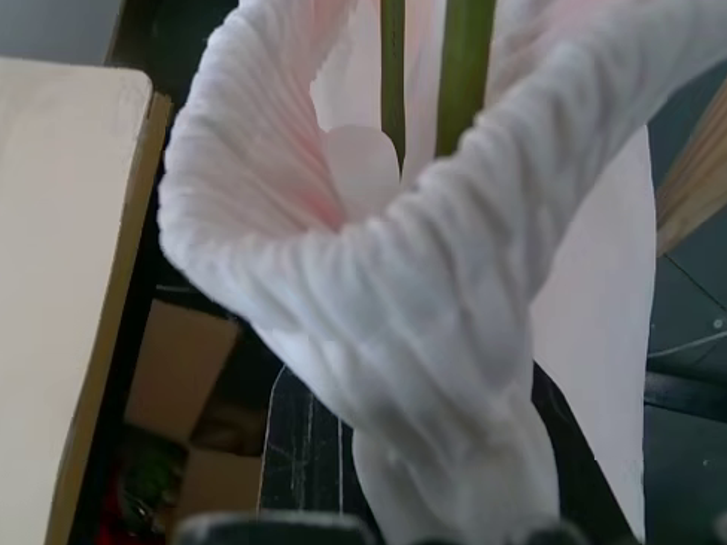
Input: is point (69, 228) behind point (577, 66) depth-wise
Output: Yes.
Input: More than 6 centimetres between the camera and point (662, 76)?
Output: Yes.
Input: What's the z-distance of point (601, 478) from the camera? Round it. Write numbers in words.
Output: Seven centimetres.
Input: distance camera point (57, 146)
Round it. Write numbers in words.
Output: Forty-one centimetres.
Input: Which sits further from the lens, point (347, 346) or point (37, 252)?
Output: Point (37, 252).
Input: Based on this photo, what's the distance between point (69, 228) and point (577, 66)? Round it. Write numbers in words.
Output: Thirty-nine centimetres.
